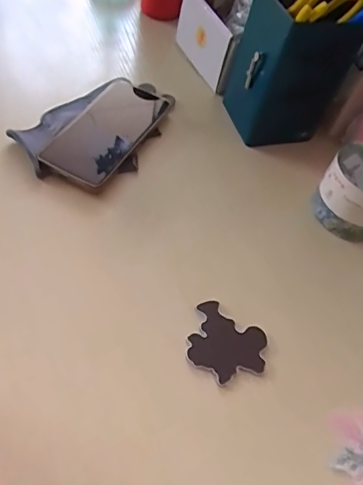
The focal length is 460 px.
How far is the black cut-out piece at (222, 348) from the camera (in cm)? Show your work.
Edges: (218, 302), (218, 384)
True size ≈ 6.6 cm
Apparent size = 384 - 302 = 82 px
Depth = focal length · true size / apparent size = 460 · 6.6 / 82 = 37.0 cm
